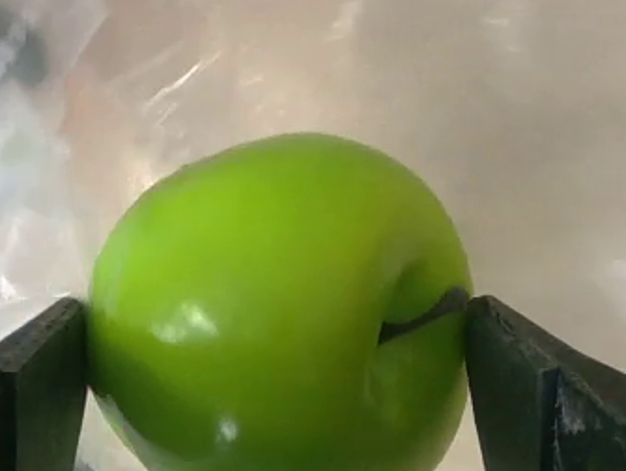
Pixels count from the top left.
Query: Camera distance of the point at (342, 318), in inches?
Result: 5 in.
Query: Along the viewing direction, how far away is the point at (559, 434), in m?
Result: 0.09 m.
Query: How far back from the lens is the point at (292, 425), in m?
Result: 0.12 m.
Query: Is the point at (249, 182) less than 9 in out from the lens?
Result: Yes.
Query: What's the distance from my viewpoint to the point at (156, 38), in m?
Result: 0.25 m.
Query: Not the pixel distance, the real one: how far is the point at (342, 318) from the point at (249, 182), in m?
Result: 0.03 m.
